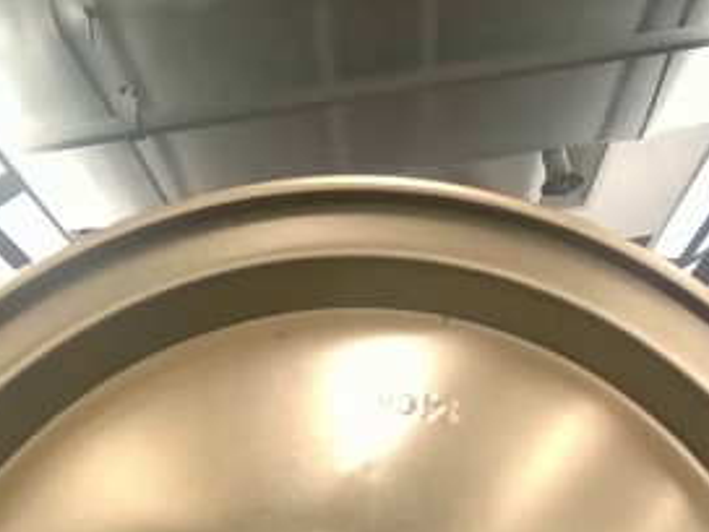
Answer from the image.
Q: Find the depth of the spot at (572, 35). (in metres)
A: 2.42 meters.
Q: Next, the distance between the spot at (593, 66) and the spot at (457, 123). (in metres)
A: roughly 0.39 meters
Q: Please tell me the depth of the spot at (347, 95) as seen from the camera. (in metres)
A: Roughly 2.51 meters from the viewpoint.
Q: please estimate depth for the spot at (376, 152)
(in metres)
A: 2.84 meters from the camera.
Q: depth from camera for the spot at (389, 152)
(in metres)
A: Maybe 2.86 meters.
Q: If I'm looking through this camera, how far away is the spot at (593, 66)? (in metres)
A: 2.56 meters.
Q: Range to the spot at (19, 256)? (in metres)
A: It's roughly 2.64 meters from the lens.
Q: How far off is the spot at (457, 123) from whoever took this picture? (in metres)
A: It's roughly 2.74 meters from the lens.
